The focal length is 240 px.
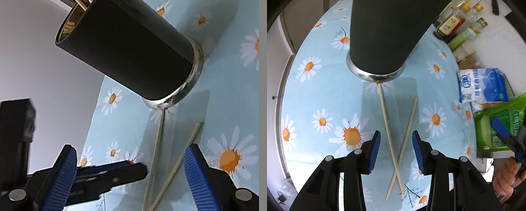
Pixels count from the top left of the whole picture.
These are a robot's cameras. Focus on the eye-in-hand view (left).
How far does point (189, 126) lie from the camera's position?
272 millimetres

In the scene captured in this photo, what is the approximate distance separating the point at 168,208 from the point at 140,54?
17.5cm

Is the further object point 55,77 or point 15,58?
point 55,77

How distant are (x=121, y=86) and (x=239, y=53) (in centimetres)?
23.9

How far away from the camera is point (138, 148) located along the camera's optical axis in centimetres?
32.9

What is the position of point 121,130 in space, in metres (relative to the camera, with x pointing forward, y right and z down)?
(0.382, -0.014, 0.041)

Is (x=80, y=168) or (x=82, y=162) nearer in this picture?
(x=80, y=168)

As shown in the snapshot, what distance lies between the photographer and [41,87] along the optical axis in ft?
4.927

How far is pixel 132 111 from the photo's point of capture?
38.0 centimetres

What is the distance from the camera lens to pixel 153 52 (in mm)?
265

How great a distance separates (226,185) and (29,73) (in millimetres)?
1562

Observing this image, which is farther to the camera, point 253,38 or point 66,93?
point 66,93

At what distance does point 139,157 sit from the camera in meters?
0.318

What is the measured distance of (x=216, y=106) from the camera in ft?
0.826

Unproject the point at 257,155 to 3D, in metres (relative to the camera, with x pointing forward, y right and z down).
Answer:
(0.189, 0.117, 0.047)

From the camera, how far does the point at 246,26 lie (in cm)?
25.7

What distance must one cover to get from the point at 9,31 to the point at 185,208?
1582 mm
